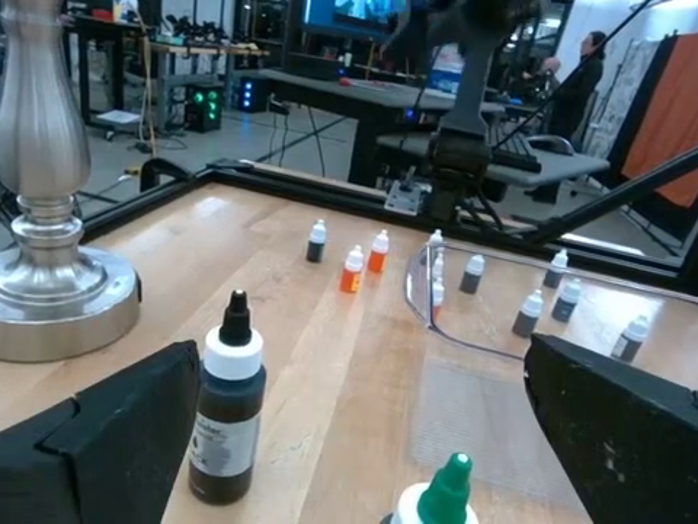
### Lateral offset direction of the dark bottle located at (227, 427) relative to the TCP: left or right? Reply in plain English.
Left.

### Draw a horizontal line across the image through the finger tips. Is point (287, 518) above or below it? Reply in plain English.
Point (287, 518) appears below the finger tips in the image.

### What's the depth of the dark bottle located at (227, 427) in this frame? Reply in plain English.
Close to 22.7 centimeters.

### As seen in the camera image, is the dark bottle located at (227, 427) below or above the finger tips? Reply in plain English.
The dark bottle located at (227, 427) appears below the finger tips in the camera image.

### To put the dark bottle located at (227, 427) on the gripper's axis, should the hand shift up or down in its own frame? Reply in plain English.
Shift down.

